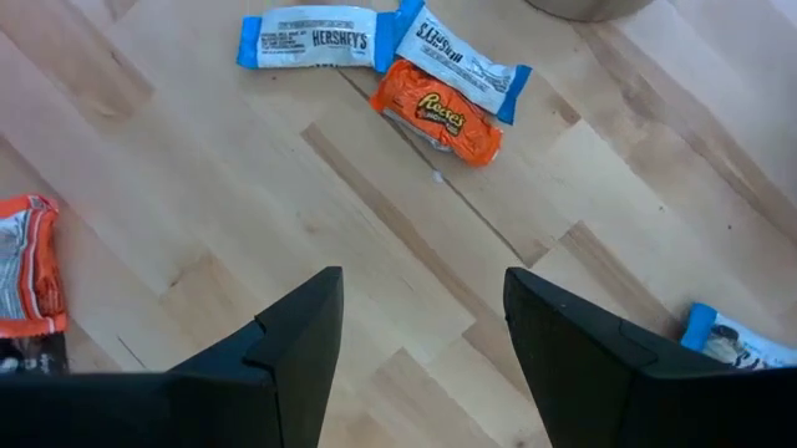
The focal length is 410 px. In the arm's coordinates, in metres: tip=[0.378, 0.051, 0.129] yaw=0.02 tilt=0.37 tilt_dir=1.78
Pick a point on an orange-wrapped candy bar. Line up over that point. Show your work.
Orange-wrapped candy bar: at (414, 98)
Where the gripper would land: (430, 252)
Gap right in the image ≈ -0.010 m
Gap up in the image ≈ 0.087 m
Image right, in the arm's axes = (cos(yaw), sin(yaw)) = (cos(0.02), sin(0.02)) = (1.000, 0.020)
Image up, in the arm's axes = (-sin(yaw), cos(yaw)) = (-0.020, 1.000)
Move = gap right * image right + gap up * image up = -0.010 * (1.000, 0.020) + 0.087 * (-0.020, 1.000) = (-0.012, 0.087) m
New position = tip + move = (0.378, 0.051) + (-0.012, 0.087) = (0.366, 0.138) m
Length of the move = sqrt((-0.012)^2 + 0.087^2) = 0.088 m
Already lined up (within 0.02 m)? 0.088 >= 0.02, so no
